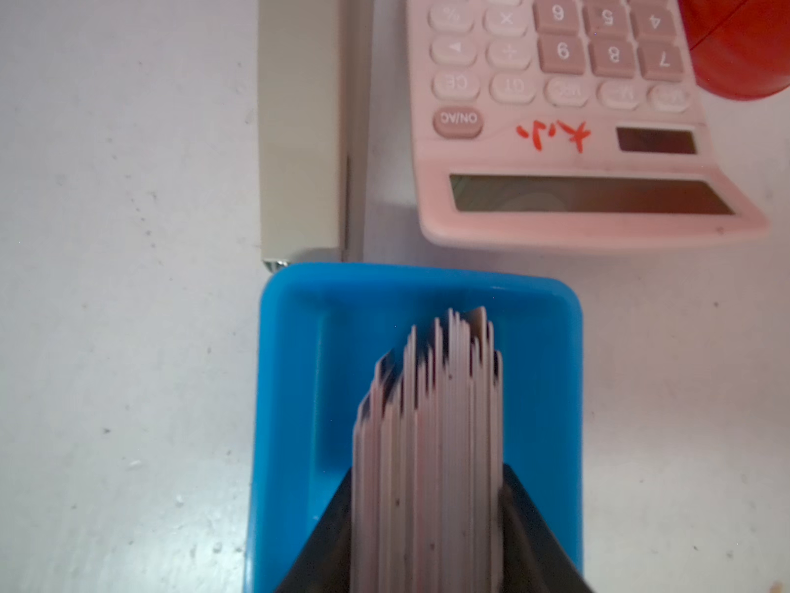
Question: Which direction, right or left in the image, do you nudge the beige stapler to move it nearer the pale pink calculator?
Answer: right

Question: If the gripper drifted off the pale pink calculator and ended up over the beige stapler, which way did it drift, right or left?
Answer: left

